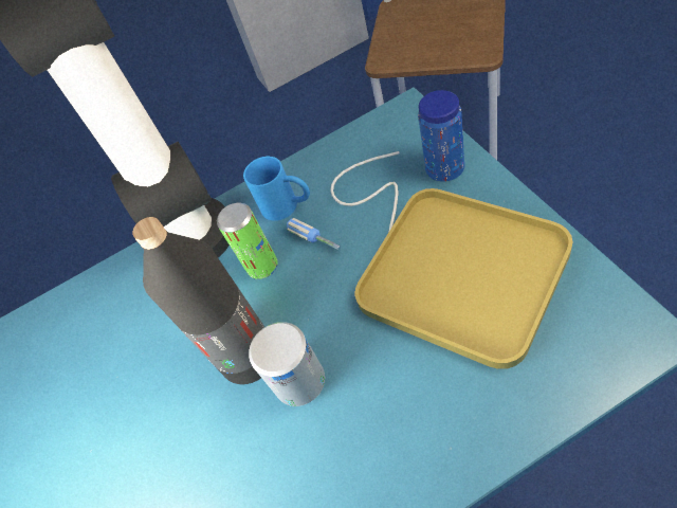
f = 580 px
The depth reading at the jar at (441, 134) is 34 inches.
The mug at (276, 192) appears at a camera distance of 37 inches.
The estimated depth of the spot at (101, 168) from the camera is 104 inches.
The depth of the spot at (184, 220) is 36 inches.
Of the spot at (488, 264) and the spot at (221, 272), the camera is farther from the spot at (488, 264).
